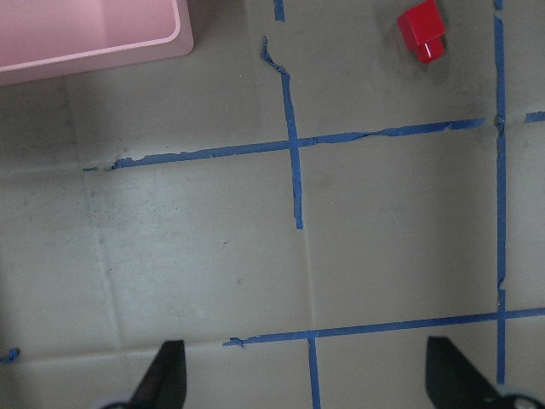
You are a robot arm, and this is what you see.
Q: How much distance separates the camera from pixel (x=106, y=350) (mm)? Format: JSON
A: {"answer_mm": 511}
Q: Give the depth of pixel (x=36, y=221) relative to the camera. [mm] Format: JSON
A: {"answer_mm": 482}
Q: How far is pixel (x=225, y=135) away from pixel (x=481, y=61) (mm)? Format: JSON
A: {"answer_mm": 300}
Q: How much distance separates the camera from pixel (x=385, y=285) (mm)? Format: JSON
A: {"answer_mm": 490}
Q: how far away is pixel (x=225, y=135) from the camera in this shot
[mm] Format: JSON
A: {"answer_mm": 460}
Q: Pixel (x=481, y=61) is how far from the camera (mm)? Format: JSON
A: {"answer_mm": 441}
Q: Estimate the real-world distance between pixel (x=385, y=285) and pixel (x=106, y=350). [mm] Format: JSON
A: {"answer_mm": 366}
Q: Please tell me the depth of pixel (x=221, y=268) as seen from the camera. [mm] Format: JSON
A: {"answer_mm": 489}
